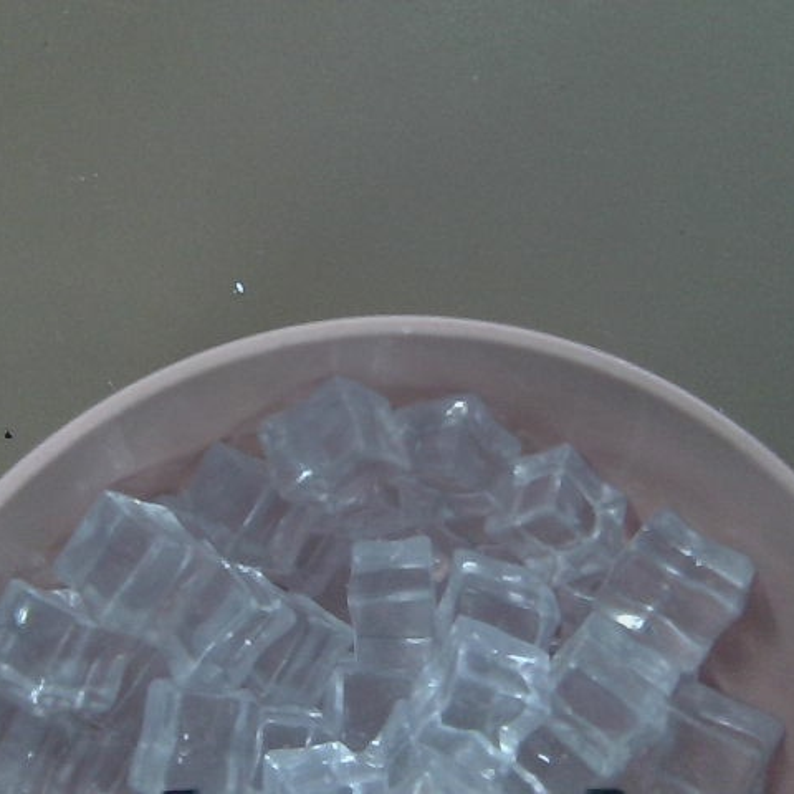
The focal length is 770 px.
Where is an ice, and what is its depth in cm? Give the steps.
Location: (40, 652)
Endpoints: (23, 707), (80, 608)
Span in pixels = √((80 − 23)² + (707 − 608)²) = 114 px
Physical span ≈ 2.2 cm
Distance from the camera = focal length × physical span / span in pixels = 770 × 2.2 / 114 = 14.9 cm
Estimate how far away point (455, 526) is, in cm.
18.0
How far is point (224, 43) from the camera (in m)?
0.25
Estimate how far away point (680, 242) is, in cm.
24.8
